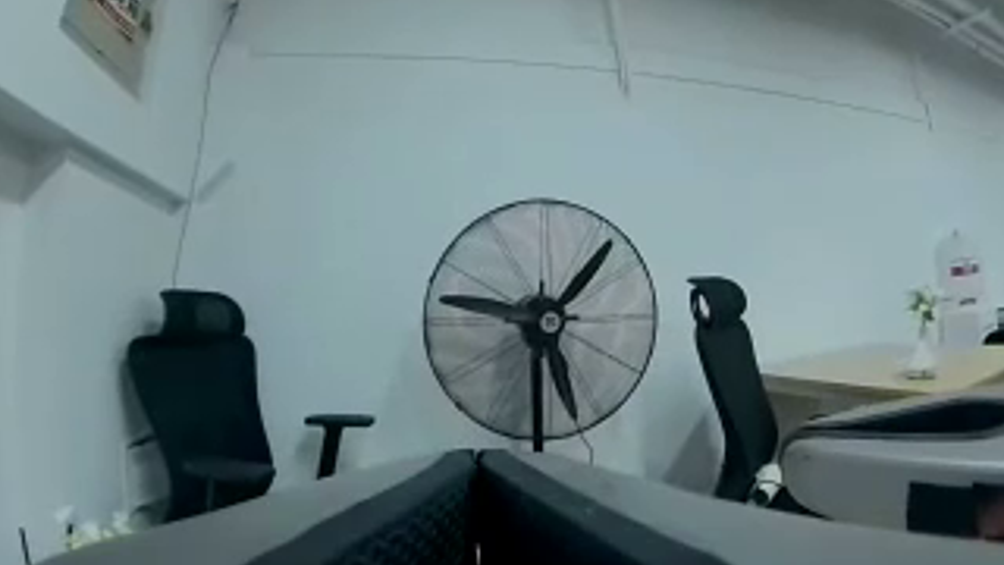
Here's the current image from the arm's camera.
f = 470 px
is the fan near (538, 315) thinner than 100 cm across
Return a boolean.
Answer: true
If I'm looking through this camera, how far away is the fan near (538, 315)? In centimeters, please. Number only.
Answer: 151.4
